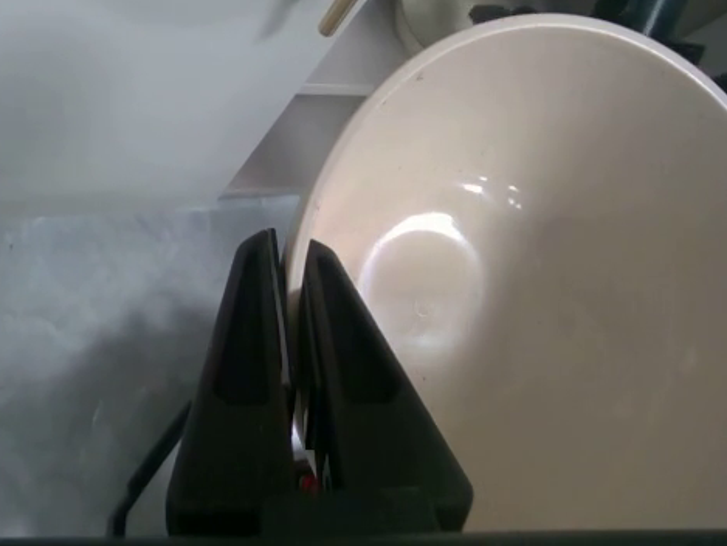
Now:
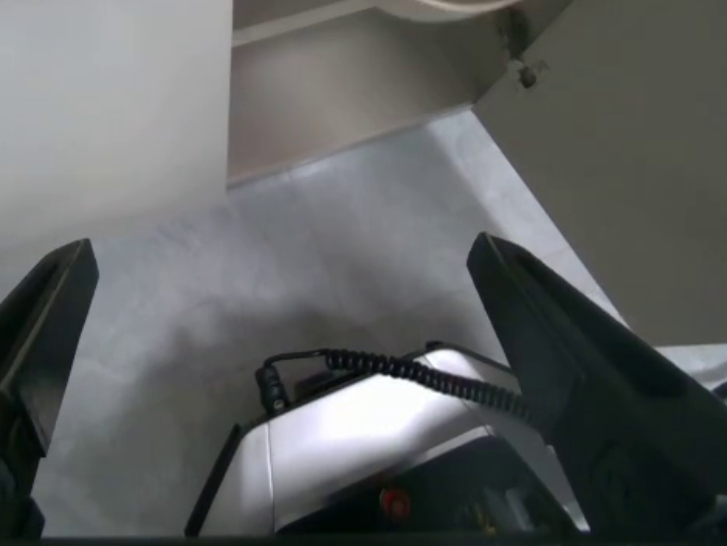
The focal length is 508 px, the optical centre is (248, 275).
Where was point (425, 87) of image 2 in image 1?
hidden
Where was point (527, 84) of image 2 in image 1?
hidden
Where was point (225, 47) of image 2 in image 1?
[293, 91]
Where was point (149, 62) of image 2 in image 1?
[242, 90]
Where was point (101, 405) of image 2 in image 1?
[46, 366]
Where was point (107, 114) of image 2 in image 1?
[186, 116]
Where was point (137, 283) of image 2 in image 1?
[106, 260]
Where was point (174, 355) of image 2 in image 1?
[125, 334]
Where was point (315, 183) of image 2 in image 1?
[280, 214]
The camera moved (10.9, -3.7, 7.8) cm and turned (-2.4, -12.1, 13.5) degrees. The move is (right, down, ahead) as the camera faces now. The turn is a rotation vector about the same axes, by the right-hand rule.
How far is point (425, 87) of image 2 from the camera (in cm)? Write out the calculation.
Match in image 1: hidden, so can't triangulate
Depth by eye ≈ 70.5 cm
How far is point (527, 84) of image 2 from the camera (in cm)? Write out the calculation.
Match in image 1: hidden, so can't triangulate
Depth by eye ≈ 61.3 cm
